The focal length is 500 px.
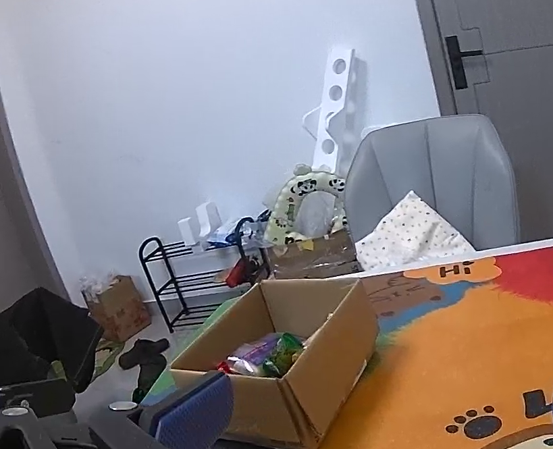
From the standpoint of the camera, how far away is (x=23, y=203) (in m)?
2.847

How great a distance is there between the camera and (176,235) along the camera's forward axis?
2751 millimetres

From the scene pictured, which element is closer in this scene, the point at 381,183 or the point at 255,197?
the point at 381,183

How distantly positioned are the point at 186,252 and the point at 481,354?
2284 mm

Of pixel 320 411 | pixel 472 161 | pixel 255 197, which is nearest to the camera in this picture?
pixel 320 411

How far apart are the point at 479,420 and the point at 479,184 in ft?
3.016

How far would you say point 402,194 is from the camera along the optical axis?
1.365m

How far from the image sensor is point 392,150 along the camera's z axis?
1.376m

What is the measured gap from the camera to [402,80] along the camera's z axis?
6.888 feet

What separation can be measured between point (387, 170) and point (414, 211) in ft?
0.479

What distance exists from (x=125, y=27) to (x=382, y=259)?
6.412 feet

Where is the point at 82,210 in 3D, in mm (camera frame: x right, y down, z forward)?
(-1192, -97, 2927)

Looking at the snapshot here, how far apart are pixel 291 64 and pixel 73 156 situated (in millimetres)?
1437

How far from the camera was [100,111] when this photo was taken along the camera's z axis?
266.4cm

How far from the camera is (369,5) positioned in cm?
203.6

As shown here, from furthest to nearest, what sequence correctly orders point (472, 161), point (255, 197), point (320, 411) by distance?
point (255, 197) > point (472, 161) > point (320, 411)

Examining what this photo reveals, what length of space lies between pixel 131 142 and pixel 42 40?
90.9 centimetres

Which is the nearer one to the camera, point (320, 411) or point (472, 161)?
point (320, 411)

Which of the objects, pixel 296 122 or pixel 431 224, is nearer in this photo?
pixel 431 224

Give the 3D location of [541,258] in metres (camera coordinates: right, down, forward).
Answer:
(0.407, 0.051, 0.706)

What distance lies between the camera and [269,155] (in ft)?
7.921

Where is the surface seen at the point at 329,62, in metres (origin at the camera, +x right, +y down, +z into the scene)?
(0.214, -0.715, 2.148)

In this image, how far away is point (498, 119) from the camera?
2004 mm
